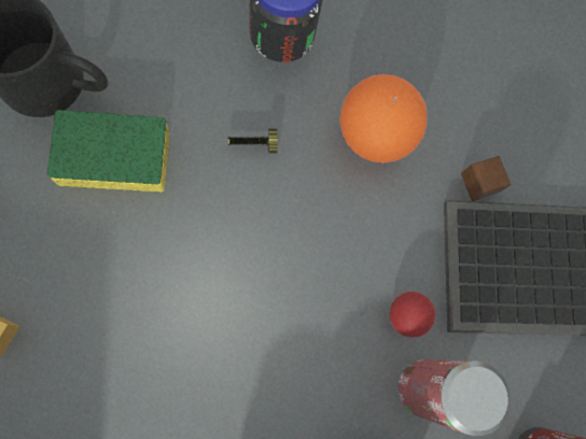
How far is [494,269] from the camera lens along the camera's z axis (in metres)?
0.568

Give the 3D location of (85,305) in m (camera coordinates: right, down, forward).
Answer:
(-0.188, 0.078, 0.545)

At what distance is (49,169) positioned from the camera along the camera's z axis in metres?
0.538

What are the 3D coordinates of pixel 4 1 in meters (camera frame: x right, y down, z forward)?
(-0.248, -0.188, 0.525)

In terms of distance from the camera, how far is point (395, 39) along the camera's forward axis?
2.070ft

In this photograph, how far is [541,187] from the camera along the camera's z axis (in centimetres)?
60.6

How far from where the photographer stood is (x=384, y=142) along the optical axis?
1.757 ft

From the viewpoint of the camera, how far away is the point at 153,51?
0.606 meters

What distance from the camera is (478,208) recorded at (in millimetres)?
581

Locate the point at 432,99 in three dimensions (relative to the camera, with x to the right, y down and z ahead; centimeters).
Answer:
(14.8, -12.7, 61.9)

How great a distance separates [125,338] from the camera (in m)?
0.541

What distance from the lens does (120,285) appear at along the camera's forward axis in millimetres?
552
